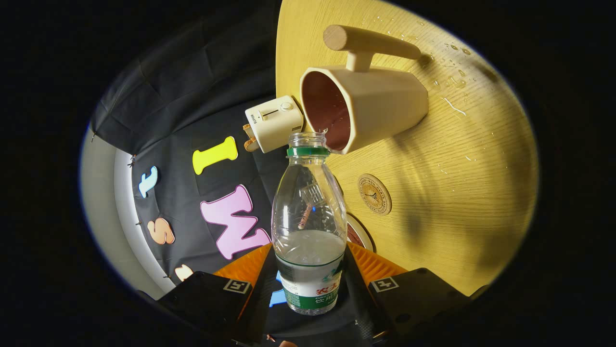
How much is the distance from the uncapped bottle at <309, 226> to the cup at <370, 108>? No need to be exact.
11 cm
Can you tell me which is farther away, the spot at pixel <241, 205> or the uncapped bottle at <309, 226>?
the spot at pixel <241, 205>
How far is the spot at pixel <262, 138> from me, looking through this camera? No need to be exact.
42 cm
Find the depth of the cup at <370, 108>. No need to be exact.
10 cm
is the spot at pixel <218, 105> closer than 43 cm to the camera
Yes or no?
no
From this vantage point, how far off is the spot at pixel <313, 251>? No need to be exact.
10 cm
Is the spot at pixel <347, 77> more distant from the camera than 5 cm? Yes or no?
yes
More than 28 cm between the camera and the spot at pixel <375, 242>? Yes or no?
yes
